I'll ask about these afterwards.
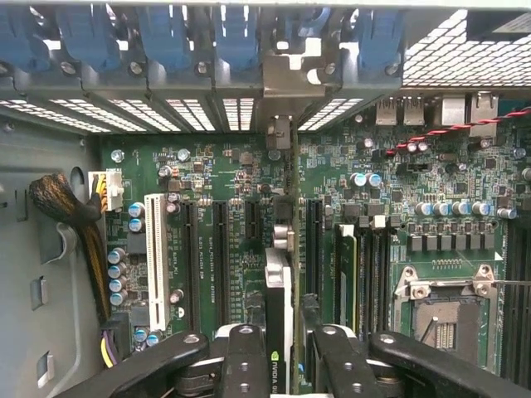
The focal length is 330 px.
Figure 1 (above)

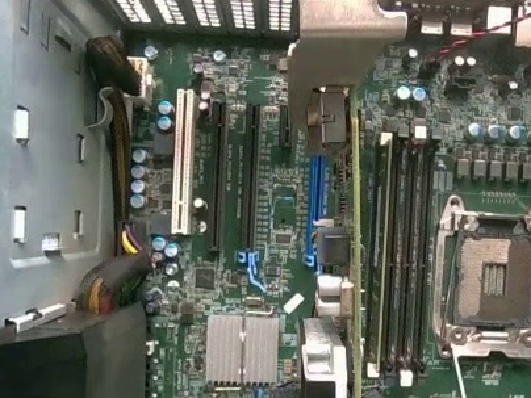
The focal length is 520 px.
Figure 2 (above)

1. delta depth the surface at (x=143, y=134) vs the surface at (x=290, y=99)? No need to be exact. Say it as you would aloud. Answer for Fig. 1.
ten centimetres
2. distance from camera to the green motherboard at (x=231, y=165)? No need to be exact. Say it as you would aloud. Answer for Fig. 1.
twenty-one centimetres
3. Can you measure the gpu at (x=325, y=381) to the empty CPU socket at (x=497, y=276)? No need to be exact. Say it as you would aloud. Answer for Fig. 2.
twenty-four centimetres
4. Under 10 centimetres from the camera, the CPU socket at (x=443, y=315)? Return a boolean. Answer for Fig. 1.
false
